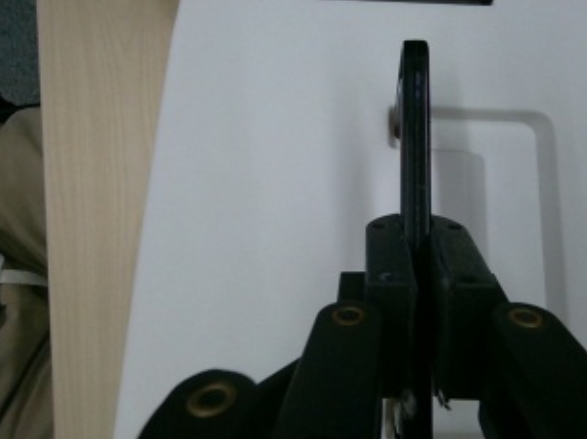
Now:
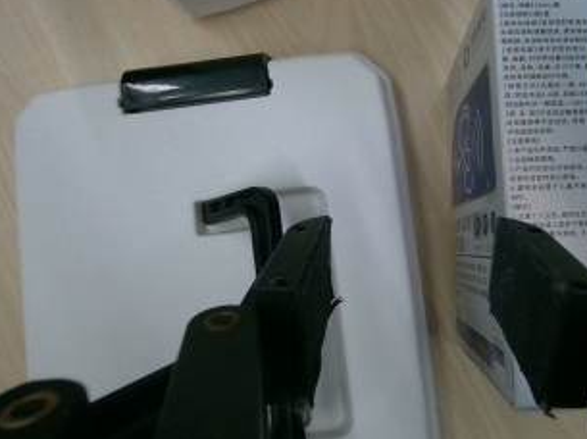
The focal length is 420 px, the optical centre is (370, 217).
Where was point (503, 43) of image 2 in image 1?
out of view
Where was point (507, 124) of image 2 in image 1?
out of view
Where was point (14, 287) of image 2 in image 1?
out of view
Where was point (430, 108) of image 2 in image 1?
out of view
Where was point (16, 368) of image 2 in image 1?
out of view
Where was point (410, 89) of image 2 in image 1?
out of view
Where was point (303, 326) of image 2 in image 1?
on the gripper
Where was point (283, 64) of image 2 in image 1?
out of view
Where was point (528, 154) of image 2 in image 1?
out of view
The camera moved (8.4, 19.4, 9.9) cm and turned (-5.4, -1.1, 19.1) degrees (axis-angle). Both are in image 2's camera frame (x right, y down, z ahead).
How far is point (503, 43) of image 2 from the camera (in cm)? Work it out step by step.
In image 1: out of view, so can't triangulate
Estimated depth ~ 13.0 cm
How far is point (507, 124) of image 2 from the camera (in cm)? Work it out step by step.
In image 1: out of view, so can't triangulate
Estimated depth ~ 12.9 cm
